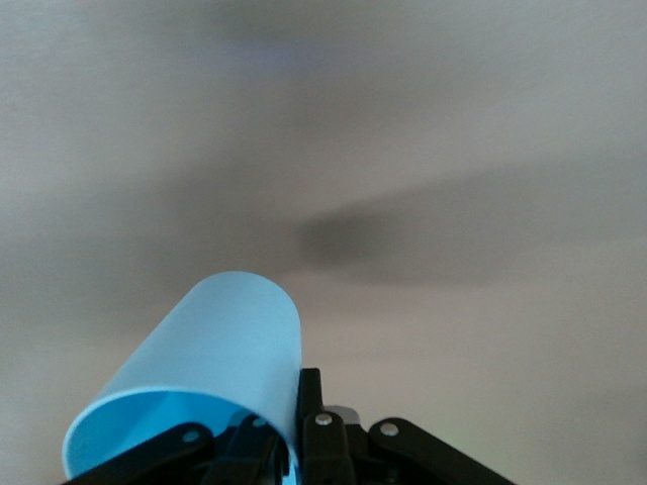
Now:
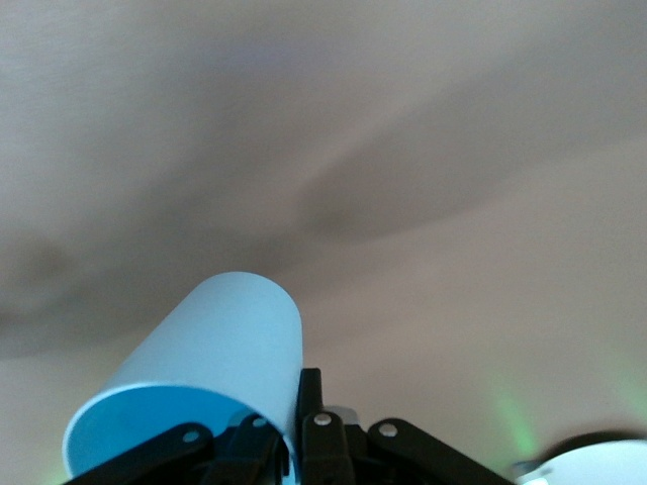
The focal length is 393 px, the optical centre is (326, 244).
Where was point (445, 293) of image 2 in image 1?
hidden
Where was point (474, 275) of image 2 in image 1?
hidden
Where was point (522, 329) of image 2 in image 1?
hidden
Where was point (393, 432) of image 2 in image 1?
on the gripper
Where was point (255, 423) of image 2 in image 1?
on the gripper
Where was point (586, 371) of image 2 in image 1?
hidden
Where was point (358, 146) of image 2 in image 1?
[143, 239]
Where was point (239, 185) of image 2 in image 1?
[38, 241]
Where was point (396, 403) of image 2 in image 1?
hidden
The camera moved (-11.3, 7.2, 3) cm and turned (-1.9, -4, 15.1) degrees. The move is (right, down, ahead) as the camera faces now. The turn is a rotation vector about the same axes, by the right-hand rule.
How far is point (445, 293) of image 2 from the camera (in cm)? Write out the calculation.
Match in image 1: hidden, so can't triangulate
Estimated depth ~ 29.8 cm
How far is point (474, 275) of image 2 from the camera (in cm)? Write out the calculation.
Match in image 1: hidden, so can't triangulate
Estimated depth ~ 28.5 cm
